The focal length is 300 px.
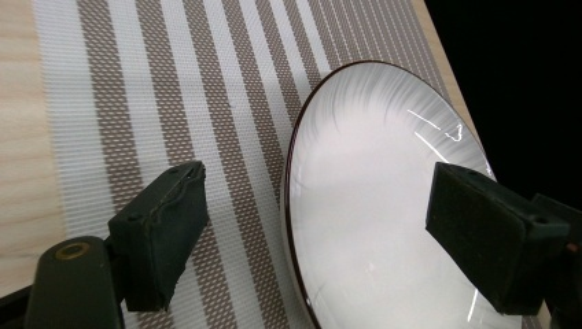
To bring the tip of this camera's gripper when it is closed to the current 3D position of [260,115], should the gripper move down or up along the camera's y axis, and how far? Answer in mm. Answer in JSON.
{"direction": "up", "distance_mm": 33}

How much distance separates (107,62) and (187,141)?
45 mm

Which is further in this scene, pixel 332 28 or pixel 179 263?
pixel 332 28

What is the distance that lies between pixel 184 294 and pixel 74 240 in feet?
0.198

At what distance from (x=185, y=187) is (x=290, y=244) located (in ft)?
0.128

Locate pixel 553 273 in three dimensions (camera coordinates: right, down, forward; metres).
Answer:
(0.056, 0.023, 0.063)

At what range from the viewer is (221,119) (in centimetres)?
14.4

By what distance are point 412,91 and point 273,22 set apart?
10.0 centimetres

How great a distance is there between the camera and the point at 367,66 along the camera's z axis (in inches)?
6.52

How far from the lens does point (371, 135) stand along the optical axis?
0.625 ft

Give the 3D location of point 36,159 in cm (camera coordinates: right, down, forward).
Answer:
(-8.7, -0.2, 10.1)

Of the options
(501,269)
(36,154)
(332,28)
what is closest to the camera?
(501,269)

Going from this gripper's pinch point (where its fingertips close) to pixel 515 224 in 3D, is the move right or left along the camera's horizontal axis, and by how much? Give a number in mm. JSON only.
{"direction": "right", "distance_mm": 39}

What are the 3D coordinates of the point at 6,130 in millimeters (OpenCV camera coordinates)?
(-95, -11, 99)

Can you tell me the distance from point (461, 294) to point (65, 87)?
0.238 m

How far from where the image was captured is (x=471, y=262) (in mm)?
78

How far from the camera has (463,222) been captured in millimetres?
82

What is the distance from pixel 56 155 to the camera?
10.4 cm

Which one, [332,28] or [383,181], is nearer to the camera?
[383,181]

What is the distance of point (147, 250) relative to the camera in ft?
0.208

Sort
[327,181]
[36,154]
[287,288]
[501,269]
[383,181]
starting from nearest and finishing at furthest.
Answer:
1. [501,269]
2. [36,154]
3. [287,288]
4. [327,181]
5. [383,181]

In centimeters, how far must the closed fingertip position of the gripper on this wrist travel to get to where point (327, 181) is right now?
5.0

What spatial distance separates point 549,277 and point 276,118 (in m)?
0.127

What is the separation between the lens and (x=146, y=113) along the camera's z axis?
125 millimetres

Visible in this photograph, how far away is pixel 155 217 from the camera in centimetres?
6.6

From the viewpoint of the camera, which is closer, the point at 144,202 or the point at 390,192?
the point at 144,202

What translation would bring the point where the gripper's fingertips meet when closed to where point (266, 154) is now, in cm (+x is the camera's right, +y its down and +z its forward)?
(-2.2, -1.3, 3.9)
